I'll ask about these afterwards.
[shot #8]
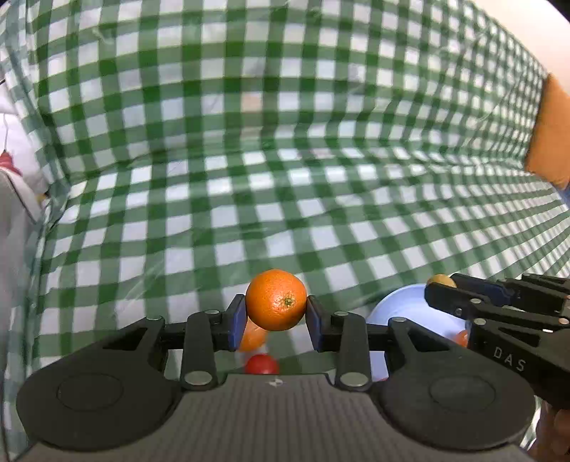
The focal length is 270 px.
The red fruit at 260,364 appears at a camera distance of 22.3 cm.
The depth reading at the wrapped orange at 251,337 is 23.4 cm.
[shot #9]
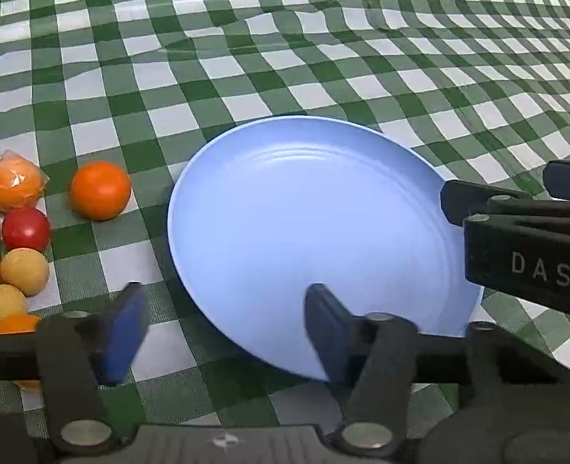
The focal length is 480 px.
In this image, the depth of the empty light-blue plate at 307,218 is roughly 31.3 cm.
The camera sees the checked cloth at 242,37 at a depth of 43.3 cm.
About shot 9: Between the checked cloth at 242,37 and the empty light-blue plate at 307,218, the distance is 22.2 cm.
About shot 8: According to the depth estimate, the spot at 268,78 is 35.5 cm from the camera.
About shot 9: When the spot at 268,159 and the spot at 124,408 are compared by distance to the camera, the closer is the spot at 124,408.
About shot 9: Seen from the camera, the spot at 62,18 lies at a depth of 40.5 cm.
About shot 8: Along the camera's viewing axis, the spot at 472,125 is 49.8 cm out.
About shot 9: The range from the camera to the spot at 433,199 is 32.9 cm.
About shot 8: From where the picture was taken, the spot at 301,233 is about 33.9 cm away.
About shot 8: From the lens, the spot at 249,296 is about 14.3 cm away.
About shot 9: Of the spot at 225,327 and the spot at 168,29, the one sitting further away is the spot at 168,29.
